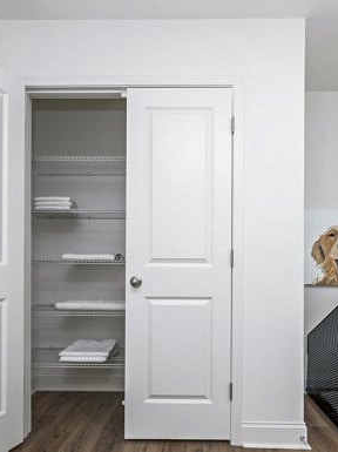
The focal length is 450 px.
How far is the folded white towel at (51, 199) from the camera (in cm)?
320.9
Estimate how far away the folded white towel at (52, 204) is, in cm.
321.5
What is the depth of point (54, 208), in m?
3.20
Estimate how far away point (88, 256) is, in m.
3.18
